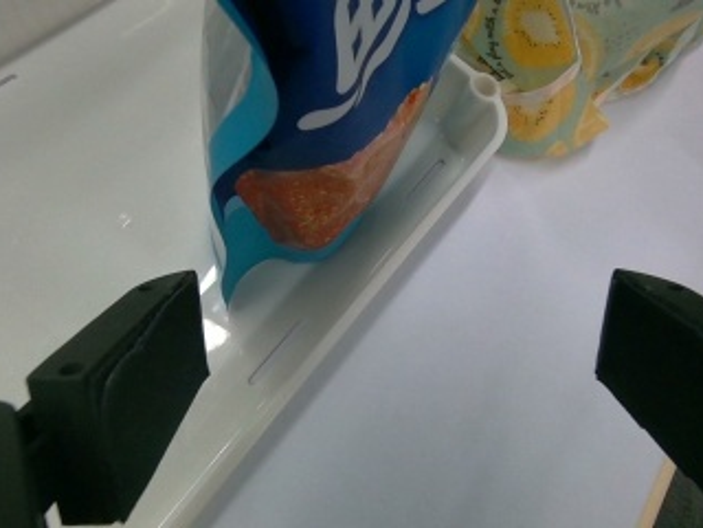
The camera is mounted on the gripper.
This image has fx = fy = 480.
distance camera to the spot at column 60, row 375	6 cm
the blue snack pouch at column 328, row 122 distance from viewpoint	11 cm
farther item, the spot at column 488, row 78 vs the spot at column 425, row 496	The spot at column 488, row 78
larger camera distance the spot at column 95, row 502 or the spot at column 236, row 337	The spot at column 236, row 337
